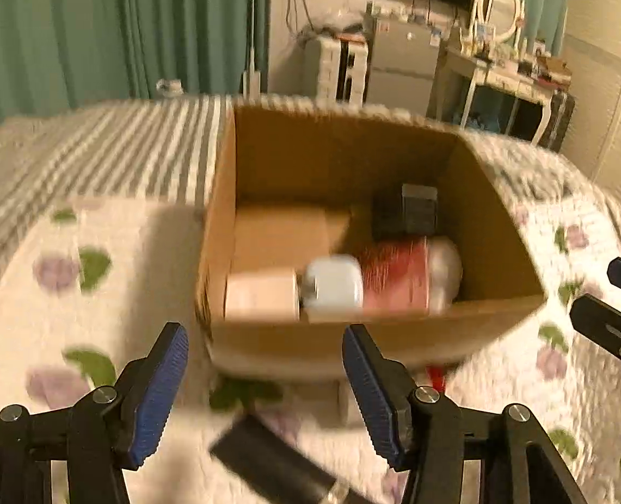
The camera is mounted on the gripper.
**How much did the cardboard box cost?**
Can't tell from the photo.

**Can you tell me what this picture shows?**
It shows an open cardboard box with a few small items inside, sitting on a flower-patterned cover in front of a gripper.

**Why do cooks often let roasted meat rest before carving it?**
Resting helps the meat hold on to its juices when it is cut.

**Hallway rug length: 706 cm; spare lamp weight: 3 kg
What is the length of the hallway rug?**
706 cm

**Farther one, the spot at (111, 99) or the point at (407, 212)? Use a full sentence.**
Out of the spot at (111, 99) and the point at (407, 212), the one further from the camera is the spot at (111, 99).

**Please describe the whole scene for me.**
An open cardboard box holding white, red and black items rests on a floral cover, with a long dark object lying in front of it. Black gripper parts with blue pads reach in from the bottom edge. Behind are a striped fabric, green curtains, a small grey fridge-like cabinet and a white table with curved legs.

